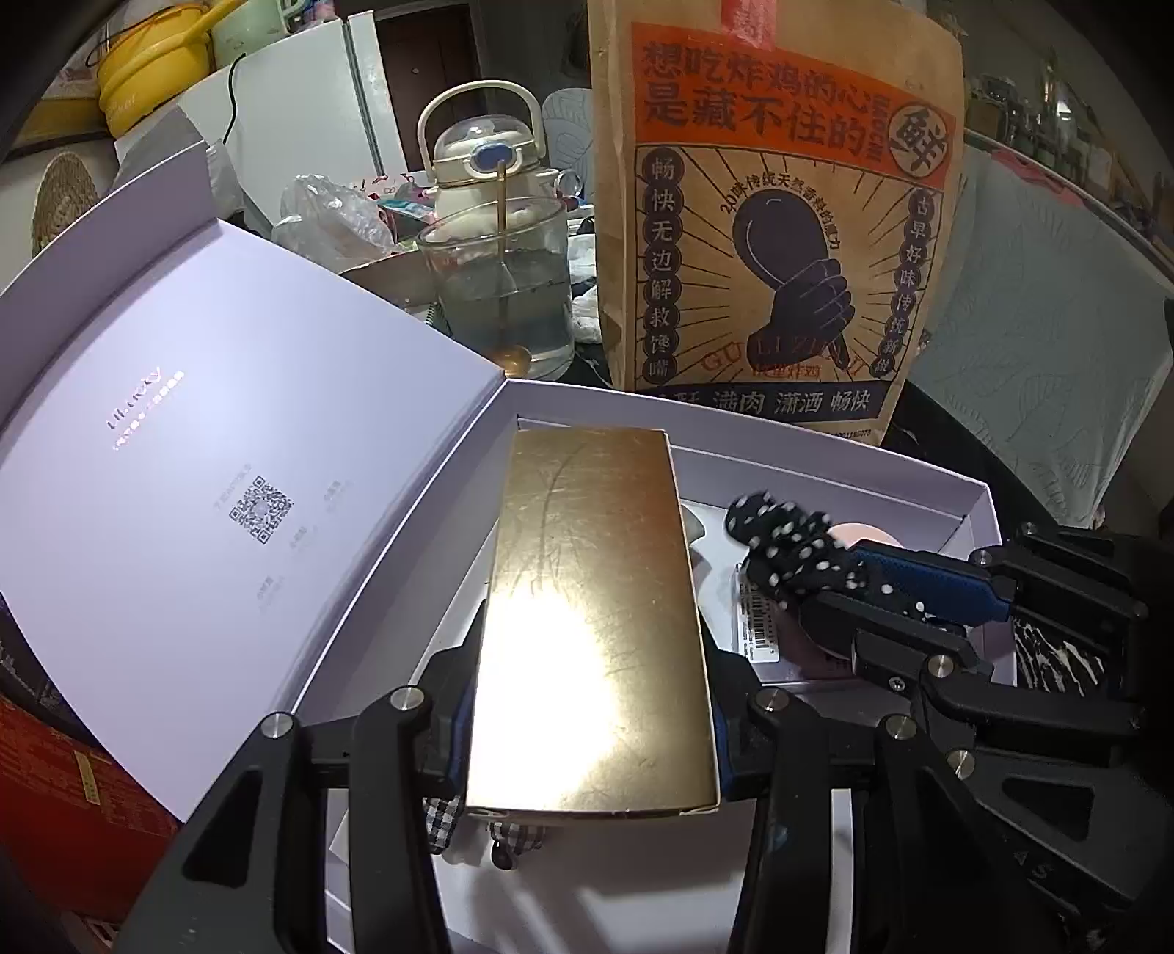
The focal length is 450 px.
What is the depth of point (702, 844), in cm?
11.9
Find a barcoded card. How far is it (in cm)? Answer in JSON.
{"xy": [760, 624], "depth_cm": 15.3}
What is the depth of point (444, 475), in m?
0.17
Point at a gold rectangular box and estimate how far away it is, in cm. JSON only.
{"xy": [595, 624], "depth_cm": 8.8}
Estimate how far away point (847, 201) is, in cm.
12.3
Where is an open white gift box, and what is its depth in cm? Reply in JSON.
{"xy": [844, 470], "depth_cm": 16.3}
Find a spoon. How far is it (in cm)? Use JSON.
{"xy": [507, 294], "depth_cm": 26.3}
